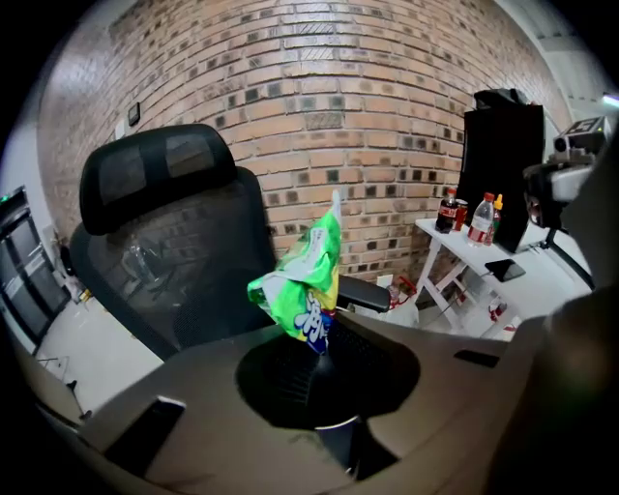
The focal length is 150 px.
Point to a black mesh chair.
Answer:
(163, 241)

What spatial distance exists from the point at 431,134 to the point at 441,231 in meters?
0.375

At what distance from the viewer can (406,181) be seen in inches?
19.19

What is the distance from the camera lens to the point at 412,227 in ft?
1.955

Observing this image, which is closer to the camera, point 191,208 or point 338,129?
point 191,208

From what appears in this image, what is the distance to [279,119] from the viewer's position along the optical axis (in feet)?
1.204

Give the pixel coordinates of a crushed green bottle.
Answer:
(304, 288)

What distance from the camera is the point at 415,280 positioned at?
79.2cm

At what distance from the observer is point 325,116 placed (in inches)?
14.77

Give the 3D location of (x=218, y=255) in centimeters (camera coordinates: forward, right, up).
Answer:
(35.5, -27.4, -2.9)

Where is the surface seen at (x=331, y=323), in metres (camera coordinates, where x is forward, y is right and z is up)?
(0.095, 0.009, -0.055)

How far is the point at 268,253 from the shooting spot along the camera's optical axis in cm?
49.5

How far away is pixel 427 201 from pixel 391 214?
178mm

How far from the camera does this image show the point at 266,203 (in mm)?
513

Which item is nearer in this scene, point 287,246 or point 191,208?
point 191,208

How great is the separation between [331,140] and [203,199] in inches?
16.53

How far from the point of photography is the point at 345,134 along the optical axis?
408 millimetres

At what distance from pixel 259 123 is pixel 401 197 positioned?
0.575 m

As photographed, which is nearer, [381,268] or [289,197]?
[289,197]
